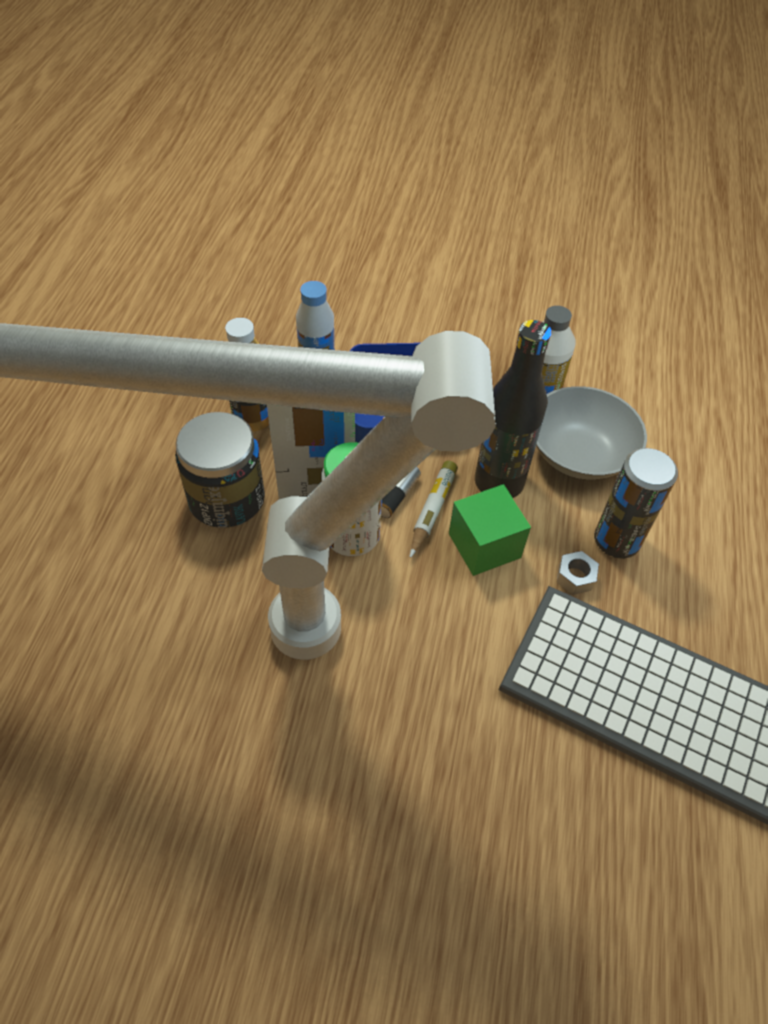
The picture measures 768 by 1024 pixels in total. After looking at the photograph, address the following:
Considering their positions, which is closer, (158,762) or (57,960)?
(57,960)

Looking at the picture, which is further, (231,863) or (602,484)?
(602,484)

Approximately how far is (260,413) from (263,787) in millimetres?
436

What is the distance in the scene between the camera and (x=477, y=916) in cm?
68.8

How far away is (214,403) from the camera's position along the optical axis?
1018 millimetres

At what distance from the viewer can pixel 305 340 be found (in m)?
0.985

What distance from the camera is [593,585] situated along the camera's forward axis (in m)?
0.867

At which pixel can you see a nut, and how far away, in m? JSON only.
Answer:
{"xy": [582, 565], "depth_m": 0.883}

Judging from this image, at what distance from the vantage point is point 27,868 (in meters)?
0.699

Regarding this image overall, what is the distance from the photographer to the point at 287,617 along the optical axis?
2.584 ft

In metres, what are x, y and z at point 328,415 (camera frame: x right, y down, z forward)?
(-0.056, -0.097, 0.815)

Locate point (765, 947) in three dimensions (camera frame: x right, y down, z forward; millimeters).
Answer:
(319, 364, 681)

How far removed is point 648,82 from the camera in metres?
1.521

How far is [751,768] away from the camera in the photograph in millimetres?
753

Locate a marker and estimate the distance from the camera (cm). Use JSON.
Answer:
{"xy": [433, 504], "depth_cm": 91.4}

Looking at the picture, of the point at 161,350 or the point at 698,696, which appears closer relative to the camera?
the point at 161,350

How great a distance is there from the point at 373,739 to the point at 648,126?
3.956ft

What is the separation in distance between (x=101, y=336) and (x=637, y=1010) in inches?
26.51

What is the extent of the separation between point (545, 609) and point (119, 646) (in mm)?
436
